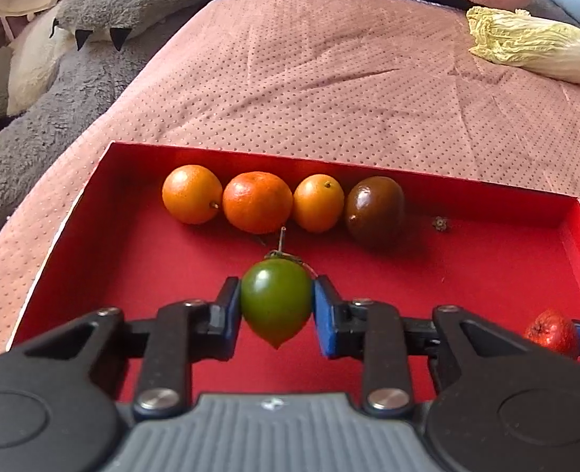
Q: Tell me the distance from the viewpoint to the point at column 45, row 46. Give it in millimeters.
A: 613 mm from the camera.
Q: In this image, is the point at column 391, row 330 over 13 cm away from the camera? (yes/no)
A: No.
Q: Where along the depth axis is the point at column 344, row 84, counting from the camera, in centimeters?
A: Close to 32.5 cm.
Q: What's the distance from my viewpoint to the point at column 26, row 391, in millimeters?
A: 57 mm, roughly.
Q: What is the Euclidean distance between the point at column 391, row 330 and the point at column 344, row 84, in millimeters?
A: roughly 281 mm
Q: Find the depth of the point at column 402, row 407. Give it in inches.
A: Maybe 2.4 in.
